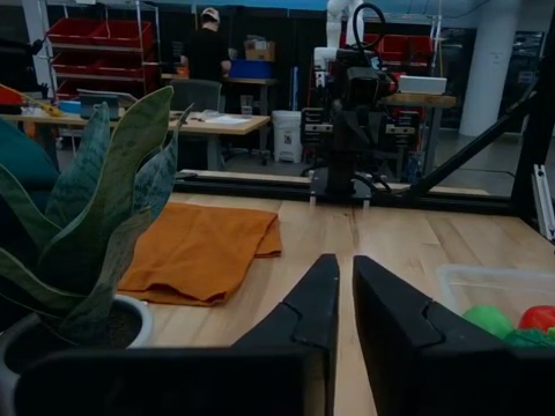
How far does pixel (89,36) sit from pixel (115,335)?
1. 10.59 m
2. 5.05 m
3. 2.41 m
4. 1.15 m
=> 2
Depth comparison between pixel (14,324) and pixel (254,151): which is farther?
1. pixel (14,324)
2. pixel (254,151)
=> 2
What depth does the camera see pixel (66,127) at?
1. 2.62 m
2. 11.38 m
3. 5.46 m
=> 1
